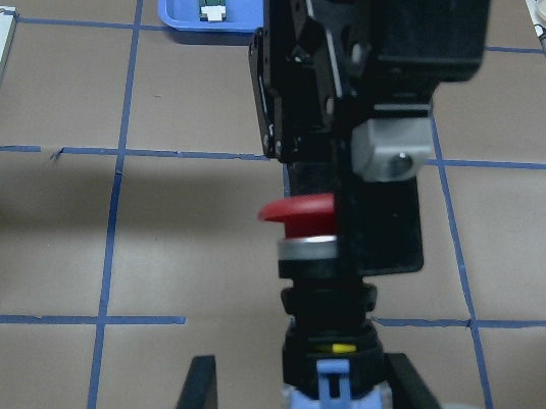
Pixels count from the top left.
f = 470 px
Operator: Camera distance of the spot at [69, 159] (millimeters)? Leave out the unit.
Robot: 665
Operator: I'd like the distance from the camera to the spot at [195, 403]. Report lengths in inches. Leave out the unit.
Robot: 4.9
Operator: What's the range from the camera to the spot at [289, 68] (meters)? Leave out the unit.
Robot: 0.174
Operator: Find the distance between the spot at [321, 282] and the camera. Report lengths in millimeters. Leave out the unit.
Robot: 155
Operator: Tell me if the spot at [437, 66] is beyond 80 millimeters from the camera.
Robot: Yes.
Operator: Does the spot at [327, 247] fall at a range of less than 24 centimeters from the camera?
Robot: Yes.
